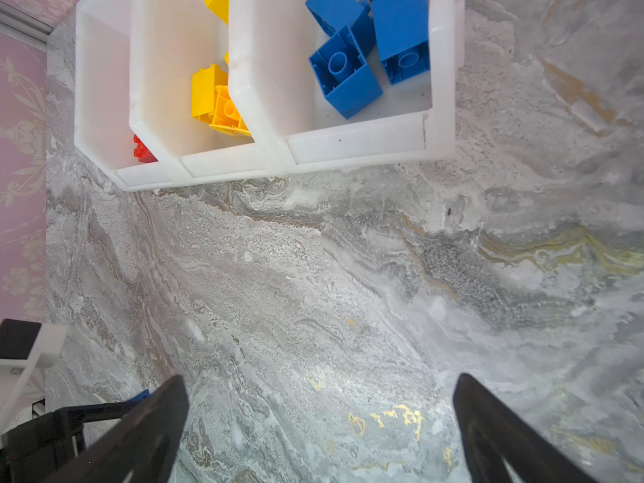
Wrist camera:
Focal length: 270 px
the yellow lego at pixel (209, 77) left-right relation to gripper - left
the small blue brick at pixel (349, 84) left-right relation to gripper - right
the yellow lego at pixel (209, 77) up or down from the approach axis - up
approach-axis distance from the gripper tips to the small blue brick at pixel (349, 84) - 5.3 inches
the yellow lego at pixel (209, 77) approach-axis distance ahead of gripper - 8.7 inches
